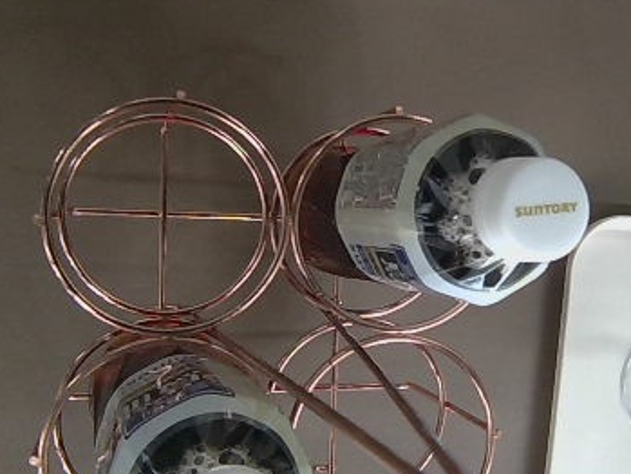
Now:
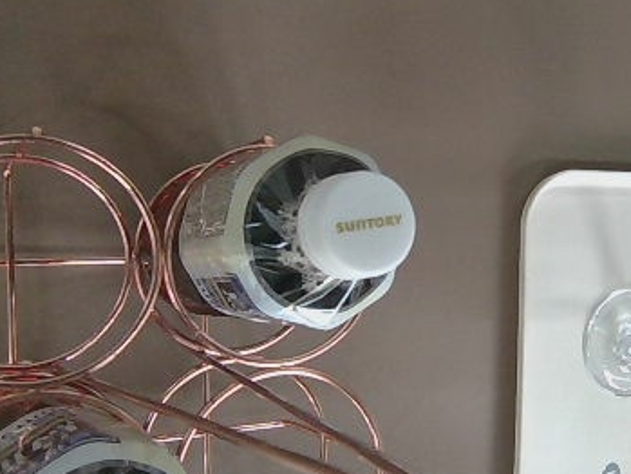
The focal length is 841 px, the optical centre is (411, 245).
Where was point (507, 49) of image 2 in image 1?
[571, 94]
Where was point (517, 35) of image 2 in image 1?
[583, 80]
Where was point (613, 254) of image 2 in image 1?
out of view
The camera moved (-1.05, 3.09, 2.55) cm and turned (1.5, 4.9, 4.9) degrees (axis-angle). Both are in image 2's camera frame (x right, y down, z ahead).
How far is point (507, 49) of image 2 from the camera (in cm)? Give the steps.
Match in image 1: (571, 94)
Lens distortion: small
Without the rotation = (571, 94) rotated by (-1.5, -4.9, -4.9) degrees = (485, 108)
Disparity in y = 108 − 49 = 59 px
Pixels from centre = 108 − 245 = -137 px
Depth = (focal length × move down − pixels from centre × move ahead) / disparity = (841 × 3.09 − (-137) × 2.55) / 59 = (2598.69 − (-349.35)) / 59 = 2948.04 / 59 = 50.0 cm
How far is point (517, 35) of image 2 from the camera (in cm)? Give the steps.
Match in image 1: (583, 80)
Lens distortion: small
Without the rotation = (583, 80) rotated by (-1.5, -4.9, -4.9) degrees = (495, 94)
Disparity in y = 94 − 35 = 59 px
Pixels from centre = 94 − 245 = -151 px
Depth = (focal length × move down − pixels from centre × move ahead) / disparity = (841 × 3.09 − (-151) × 2.55) / 59 = (2598.69 − (-385.05)) / 59 = 2983.74 / 59 = 50.6 cm
